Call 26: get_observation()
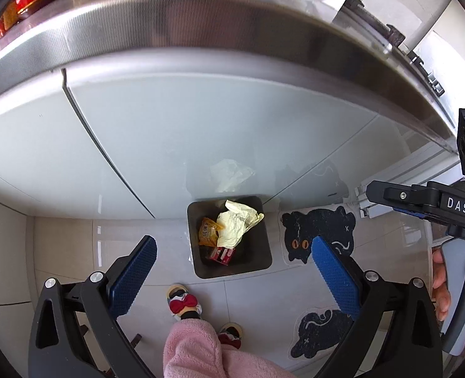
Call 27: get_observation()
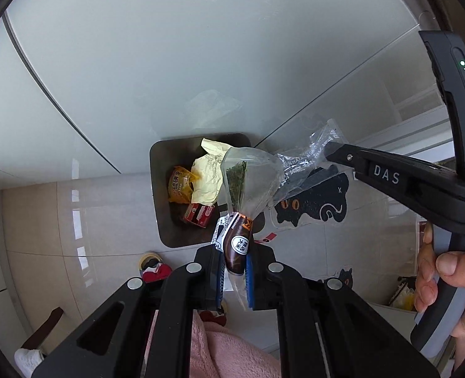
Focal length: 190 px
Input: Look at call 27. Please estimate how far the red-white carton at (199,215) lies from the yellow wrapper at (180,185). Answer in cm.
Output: 8.3 centimetres
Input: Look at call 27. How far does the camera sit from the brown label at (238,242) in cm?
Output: 9.6 centimetres
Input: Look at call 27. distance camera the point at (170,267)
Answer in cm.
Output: 58.1 centimetres
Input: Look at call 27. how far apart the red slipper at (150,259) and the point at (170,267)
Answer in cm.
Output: 8.3 centimetres
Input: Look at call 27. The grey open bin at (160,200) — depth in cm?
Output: 32.1 centimetres
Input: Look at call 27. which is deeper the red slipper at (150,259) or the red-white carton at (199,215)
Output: the red slipper
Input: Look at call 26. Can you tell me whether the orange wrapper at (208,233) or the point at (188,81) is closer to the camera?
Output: the point at (188,81)
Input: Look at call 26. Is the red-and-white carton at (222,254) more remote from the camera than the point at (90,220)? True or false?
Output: false
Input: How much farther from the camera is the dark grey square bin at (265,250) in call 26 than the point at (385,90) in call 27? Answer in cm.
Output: 25.9 centimetres
